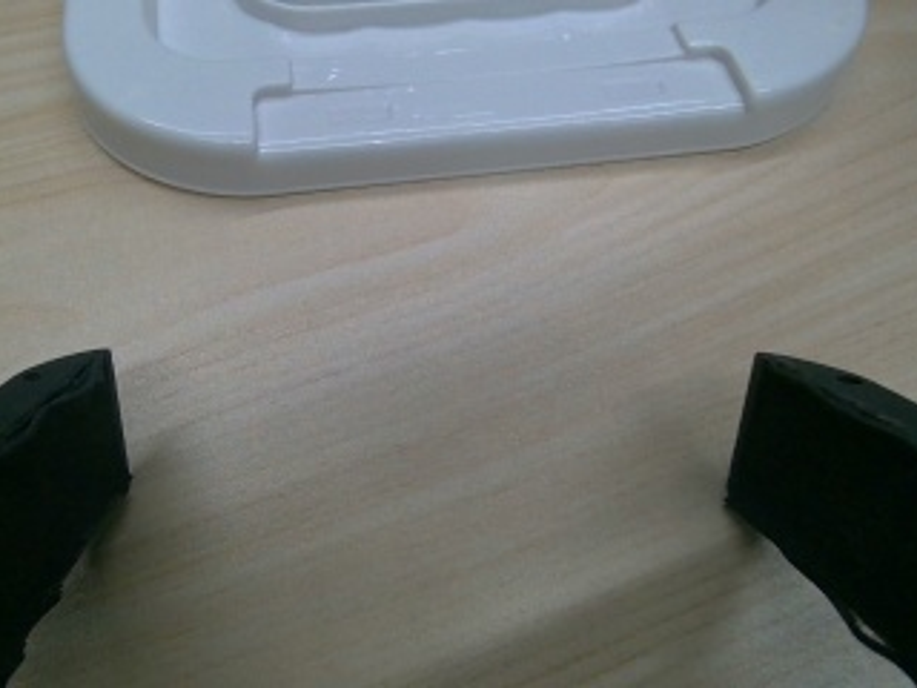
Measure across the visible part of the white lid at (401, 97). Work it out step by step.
True size ~ 14.5 cm
Edge pixels: (81, 97), (826, 97)
Size in the image = 826 - 81 = 745 px
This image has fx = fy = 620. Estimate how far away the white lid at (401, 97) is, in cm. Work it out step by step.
Depth = focal length * true size / size in the image = 620 * 14.5 / 745 = 12.1 cm
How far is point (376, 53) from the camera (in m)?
0.127
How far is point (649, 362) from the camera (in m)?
0.106
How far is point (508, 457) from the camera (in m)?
0.099
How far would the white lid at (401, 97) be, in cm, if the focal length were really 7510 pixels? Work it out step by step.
Depth = focal length * true size / size in the image = 7510 * 14.5 / 745 = 146.2 cm
